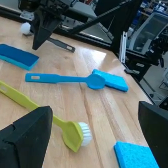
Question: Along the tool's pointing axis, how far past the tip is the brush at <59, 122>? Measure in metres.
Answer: 0.129 metres

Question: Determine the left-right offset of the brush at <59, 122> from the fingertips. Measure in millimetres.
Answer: 42 millimetres to the left

